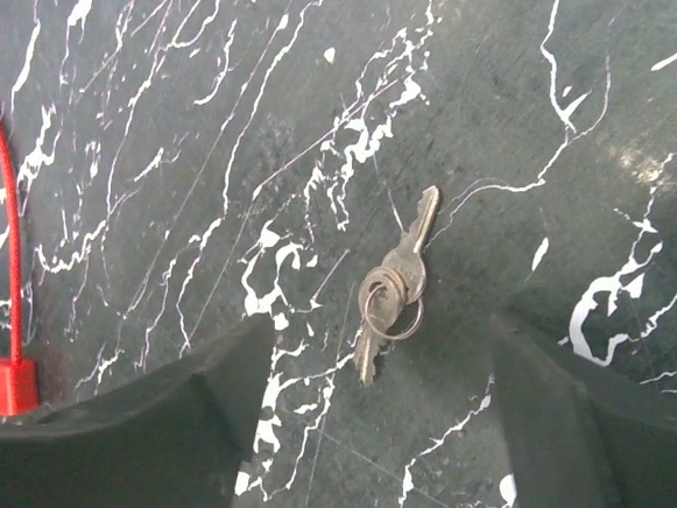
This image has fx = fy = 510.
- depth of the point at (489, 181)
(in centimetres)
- The depth is 15 cm.
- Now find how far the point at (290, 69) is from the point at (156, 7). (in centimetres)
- Estimated: 9 cm.
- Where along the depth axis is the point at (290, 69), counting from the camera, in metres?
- Depth: 0.19 m.
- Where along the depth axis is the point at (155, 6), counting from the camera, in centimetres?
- Somewhere near 24 cm.
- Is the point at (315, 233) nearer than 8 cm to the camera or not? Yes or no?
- no
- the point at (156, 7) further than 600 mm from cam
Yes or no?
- no
